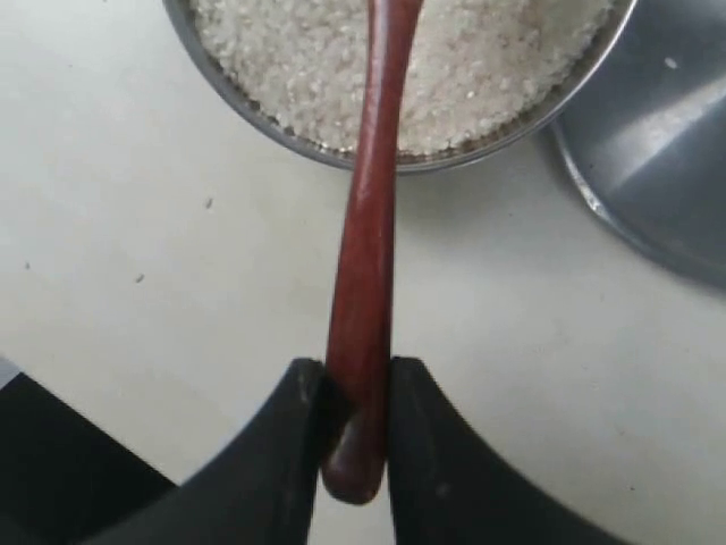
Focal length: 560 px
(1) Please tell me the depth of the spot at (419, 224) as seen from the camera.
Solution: about 23.3 centimeters
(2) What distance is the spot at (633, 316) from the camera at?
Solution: about 23.5 centimeters
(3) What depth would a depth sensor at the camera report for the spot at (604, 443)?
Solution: about 24.7 centimeters
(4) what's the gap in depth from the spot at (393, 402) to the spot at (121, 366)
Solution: about 14.9 centimeters
